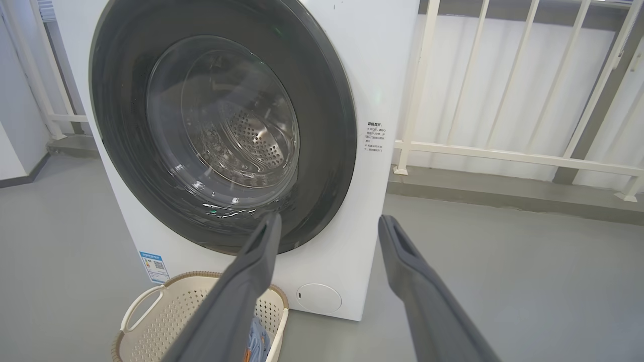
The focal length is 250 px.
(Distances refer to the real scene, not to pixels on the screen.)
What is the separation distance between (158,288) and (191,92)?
0.397 m

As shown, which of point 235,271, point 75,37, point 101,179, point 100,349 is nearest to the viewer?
point 235,271

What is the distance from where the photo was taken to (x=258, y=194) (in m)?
0.496

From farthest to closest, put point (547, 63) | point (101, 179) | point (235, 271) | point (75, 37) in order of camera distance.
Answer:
point (101, 179) → point (547, 63) → point (75, 37) → point (235, 271)

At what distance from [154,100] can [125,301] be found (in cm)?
53.0

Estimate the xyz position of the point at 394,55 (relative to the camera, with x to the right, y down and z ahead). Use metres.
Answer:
(0.098, -0.164, 0.336)

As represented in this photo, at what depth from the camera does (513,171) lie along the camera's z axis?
1.241 meters

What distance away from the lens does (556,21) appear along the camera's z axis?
912 millimetres

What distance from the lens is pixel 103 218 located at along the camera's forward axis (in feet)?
3.021

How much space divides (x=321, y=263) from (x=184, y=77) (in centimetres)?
43.0

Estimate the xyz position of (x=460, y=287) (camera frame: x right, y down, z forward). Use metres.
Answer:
(0.393, 0.312, 0.701)

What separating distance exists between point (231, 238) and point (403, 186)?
34.89 inches

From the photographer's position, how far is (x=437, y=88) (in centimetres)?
112.1

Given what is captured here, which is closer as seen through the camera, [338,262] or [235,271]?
[235,271]

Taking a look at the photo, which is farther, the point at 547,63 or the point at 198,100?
the point at 547,63

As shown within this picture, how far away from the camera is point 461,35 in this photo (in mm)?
1023

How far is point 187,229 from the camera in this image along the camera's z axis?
0.492 meters

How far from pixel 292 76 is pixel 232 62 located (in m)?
0.125

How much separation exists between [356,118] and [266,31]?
0.170m

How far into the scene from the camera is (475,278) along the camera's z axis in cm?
73.2

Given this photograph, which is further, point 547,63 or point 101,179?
point 101,179

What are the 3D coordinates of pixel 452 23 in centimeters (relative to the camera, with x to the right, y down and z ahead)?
(53.6, -63.0, 101.1)

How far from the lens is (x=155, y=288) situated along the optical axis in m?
0.497
